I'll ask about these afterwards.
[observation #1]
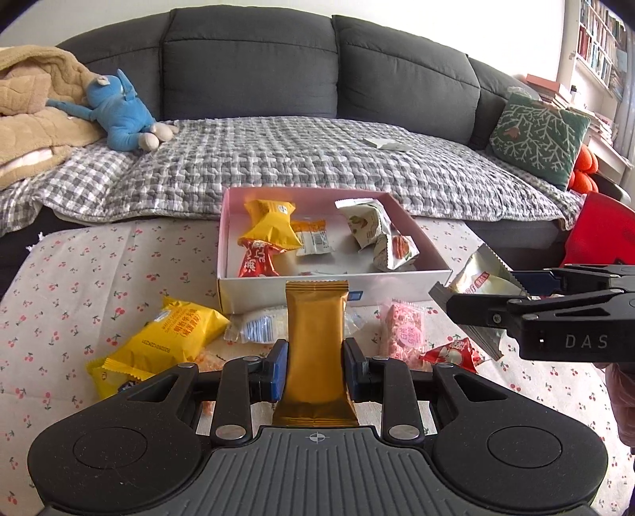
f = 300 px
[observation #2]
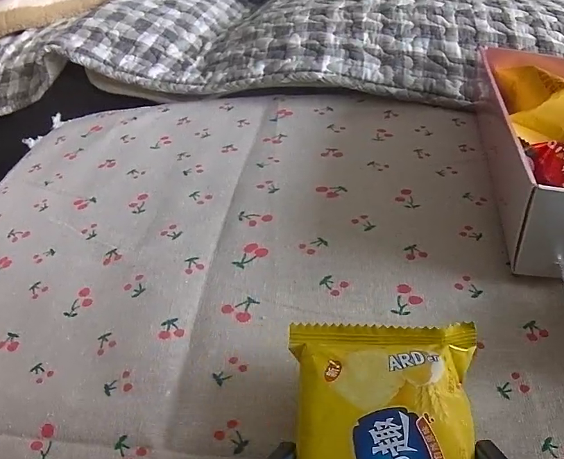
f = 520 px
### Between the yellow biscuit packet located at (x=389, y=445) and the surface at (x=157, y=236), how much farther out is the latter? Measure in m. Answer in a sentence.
It's 0.143 m farther away.

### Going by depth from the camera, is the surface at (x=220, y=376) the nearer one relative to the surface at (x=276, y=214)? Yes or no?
yes

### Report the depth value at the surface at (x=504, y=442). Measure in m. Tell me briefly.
Looks like 0.150 m.

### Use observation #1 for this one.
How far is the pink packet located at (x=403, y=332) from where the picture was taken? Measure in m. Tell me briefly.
Depth: 0.255 m.

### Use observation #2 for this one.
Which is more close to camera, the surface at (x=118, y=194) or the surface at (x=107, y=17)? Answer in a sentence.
The surface at (x=118, y=194) is nearer the lens.

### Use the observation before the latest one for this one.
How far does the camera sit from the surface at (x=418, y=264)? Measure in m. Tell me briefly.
Roughly 0.367 m.

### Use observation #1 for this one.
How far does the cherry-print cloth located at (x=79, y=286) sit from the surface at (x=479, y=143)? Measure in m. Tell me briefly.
Roughly 1.312 m in a straight line.

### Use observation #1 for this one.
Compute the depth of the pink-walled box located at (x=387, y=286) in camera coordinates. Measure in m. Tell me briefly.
Estimated at 0.300 m.

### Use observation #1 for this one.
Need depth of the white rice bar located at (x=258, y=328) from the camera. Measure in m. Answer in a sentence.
The white rice bar located at (x=258, y=328) sits about 0.246 m away.

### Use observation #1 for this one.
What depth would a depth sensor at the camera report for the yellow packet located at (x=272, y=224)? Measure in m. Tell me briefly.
Maybe 0.330 m.

